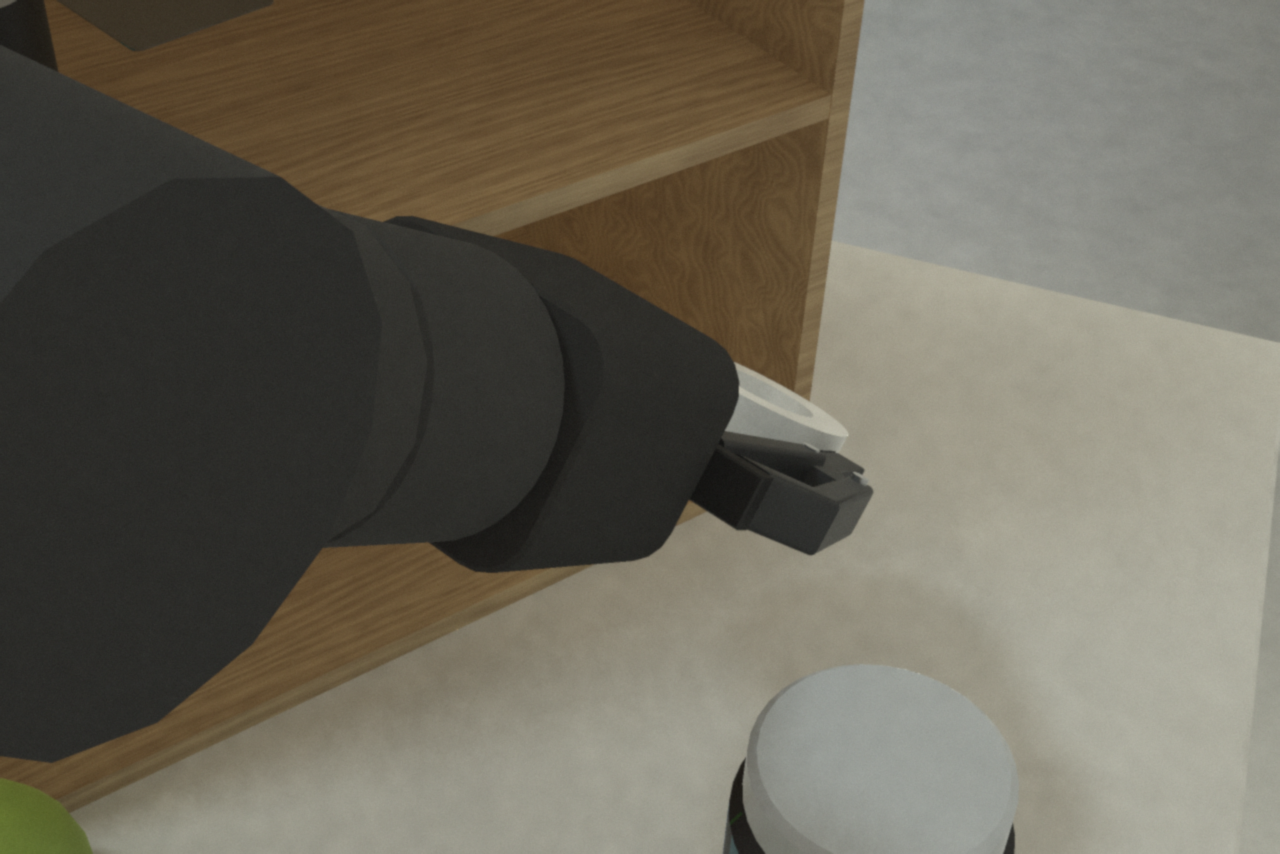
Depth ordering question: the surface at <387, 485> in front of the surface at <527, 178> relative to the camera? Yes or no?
Yes.
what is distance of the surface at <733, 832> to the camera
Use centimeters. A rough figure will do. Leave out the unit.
36
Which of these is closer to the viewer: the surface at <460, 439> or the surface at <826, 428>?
surface at <460, 439>
